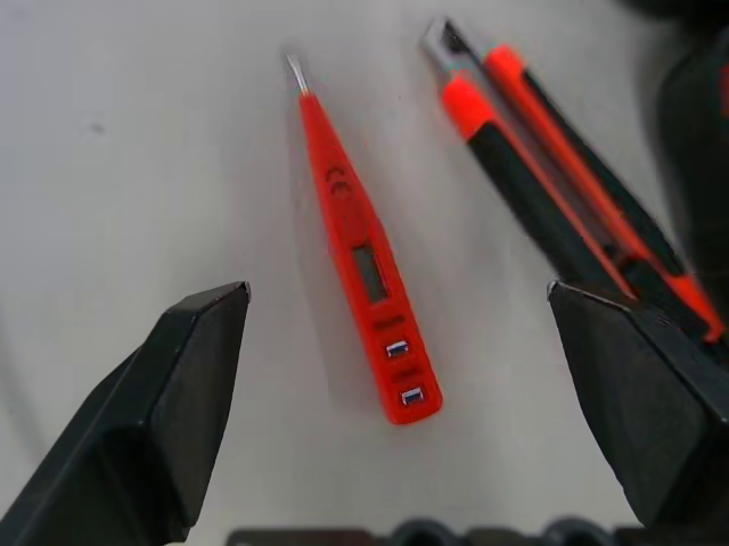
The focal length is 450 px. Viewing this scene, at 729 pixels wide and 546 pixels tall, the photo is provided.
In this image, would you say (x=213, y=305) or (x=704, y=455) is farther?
(x=213, y=305)

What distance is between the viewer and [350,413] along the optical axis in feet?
0.47

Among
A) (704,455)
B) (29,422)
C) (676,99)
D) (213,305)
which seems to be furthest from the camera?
(676,99)

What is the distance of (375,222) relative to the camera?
141 millimetres

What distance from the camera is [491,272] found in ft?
0.51

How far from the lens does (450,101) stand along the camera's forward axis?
0.15 m

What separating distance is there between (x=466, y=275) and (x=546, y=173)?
0.04m

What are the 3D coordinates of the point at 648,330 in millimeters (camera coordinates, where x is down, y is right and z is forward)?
(9, 45, 71)

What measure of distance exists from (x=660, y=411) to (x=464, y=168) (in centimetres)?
10.9

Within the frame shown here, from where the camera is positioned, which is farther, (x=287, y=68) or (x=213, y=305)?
(x=287, y=68)

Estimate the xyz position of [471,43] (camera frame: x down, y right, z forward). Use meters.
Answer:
(-0.085, 0.039, 0.162)

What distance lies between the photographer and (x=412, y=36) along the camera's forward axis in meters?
0.16

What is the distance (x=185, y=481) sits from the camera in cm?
6.7

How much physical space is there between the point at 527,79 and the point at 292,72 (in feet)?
0.26

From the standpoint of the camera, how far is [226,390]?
0.09m

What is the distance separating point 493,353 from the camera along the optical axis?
0.497 feet

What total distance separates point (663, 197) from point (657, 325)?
4.52 inches

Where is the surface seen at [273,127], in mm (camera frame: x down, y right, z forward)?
(-49, -30, 148)

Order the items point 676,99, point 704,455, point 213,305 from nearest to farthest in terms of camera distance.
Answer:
1. point 704,455
2. point 213,305
3. point 676,99

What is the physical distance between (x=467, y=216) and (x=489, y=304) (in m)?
0.03

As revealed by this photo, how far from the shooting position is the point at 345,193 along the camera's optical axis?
141 mm

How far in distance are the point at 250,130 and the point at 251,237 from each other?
0.04m

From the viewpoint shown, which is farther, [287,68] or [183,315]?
[287,68]
